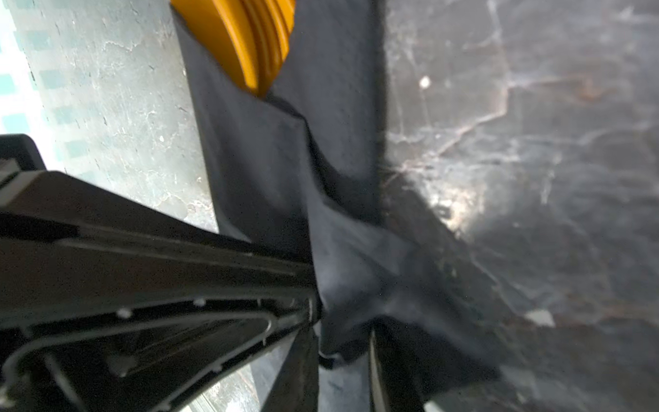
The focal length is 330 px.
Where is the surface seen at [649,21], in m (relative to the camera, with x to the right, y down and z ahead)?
(0.041, -0.022, 0.037)

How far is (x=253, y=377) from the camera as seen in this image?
18.8 centimetres

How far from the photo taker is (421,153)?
0.068 m

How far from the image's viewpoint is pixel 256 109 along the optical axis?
86mm

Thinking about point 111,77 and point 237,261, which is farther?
point 111,77

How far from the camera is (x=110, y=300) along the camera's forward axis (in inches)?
2.82

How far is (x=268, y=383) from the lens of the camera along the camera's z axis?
0.174 metres

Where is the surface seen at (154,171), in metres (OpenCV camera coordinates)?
(-0.108, -0.022, 0.206)

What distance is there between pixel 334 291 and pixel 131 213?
0.187ft

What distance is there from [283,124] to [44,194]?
0.061m

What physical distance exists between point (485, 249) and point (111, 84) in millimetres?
242

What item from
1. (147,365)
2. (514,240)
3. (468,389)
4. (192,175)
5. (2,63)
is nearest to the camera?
(514,240)

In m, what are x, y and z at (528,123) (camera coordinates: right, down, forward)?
(0.033, -0.013, 0.051)

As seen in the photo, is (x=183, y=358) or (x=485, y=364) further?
(x=183, y=358)

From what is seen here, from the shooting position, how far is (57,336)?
7.0 centimetres

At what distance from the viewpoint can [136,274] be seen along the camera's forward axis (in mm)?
76

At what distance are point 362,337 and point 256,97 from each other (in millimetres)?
68

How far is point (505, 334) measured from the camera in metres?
0.070

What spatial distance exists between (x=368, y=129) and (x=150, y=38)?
0.131m

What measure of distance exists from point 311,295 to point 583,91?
75mm

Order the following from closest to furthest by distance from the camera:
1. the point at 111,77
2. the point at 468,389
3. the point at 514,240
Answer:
1. the point at 514,240
2. the point at 468,389
3. the point at 111,77

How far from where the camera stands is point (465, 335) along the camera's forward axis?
7.7 cm

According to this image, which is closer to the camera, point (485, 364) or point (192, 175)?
point (485, 364)
